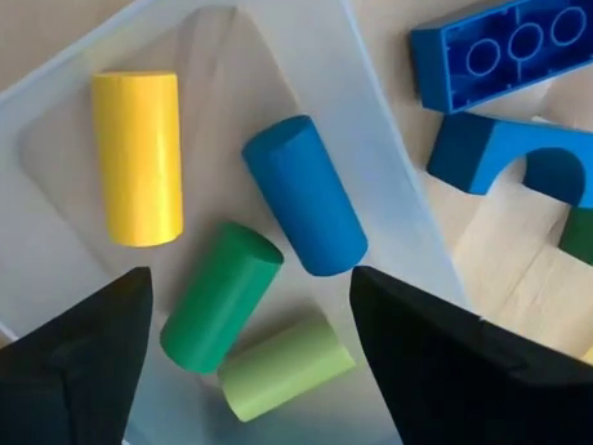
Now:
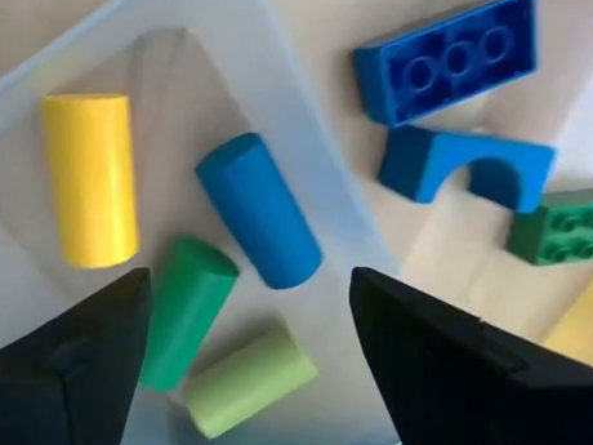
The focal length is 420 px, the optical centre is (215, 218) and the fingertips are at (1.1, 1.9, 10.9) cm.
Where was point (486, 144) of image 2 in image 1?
[549, 134]
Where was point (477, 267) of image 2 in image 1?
[528, 264]
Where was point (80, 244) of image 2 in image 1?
[126, 223]
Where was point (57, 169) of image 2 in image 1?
[106, 147]
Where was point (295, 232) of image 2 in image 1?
[341, 220]
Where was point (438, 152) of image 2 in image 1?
[497, 141]
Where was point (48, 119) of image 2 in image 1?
[98, 96]
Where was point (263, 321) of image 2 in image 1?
[303, 308]
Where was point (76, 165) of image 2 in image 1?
[125, 143]
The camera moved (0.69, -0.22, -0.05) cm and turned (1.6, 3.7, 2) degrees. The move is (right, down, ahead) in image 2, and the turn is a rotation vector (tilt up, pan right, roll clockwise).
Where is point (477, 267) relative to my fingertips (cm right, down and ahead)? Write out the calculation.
Same point in image 1: (528, 264)
Lens distortion: small
With the camera's turn undone = (528, 264) rotated by (-1.6, -3.7, -2) degrees = (490, 264)
Disparity in x = 490 - 477 = 13 px
Pixels from centre = 490 - 215 = 275 px
Depth = (focal length * move right - pixels from centre * move ahead) / disparity = (420 * 0.69 - 275 * (-0.05)) / 13 = (289.8 - (-13.75)) / 13 = 303.55 / 13 = 23.4 cm
Right of the camera: about 14.8 cm
Down from the camera: about 2.8 cm
Offset = (right, down, depth) - fingertips = (14.8, 2.8, 23.4) - (1.1, 1.9, 10.9) = (13.7, 0.9, 12.5) cm
Is that point where the fingertips would close? no
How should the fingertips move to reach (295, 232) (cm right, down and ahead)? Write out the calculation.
Same point in image 1: (341, 220)
Lens distortion: small
With the camera's turn undone = (341, 220) rotated by (-1.6, -3.7, -2) degrees = (312, 228)
Disparity in x = 312 - 295 = 17 px
Pixels from centre = 312 - 215 = 97 px
Depth = (focal length * move right - pixels from centre * move ahead) / disparity = (420 * 0.69 - 97 * (-0.05)) / 17 = (289.8 - (-4.85)) / 17 = 294.65 / 17 = 17.3 cm
Right of the camera = (x - centre x) * depth / focal length = (295 - 215) * 17.3 / 420 = 3.3 cm
Down from the camera = (y - centre y) * depth / focal length = (232 - 218) * 17.3 / 420 = 0.6 cm
Offset = (right, down, depth) - fingertips = (3.3, 0.6, 17.3) - (1.1, 1.9, 10.9) = (2.2, -1.3, 6.4) cm
Is that point where the fingertips would close? no
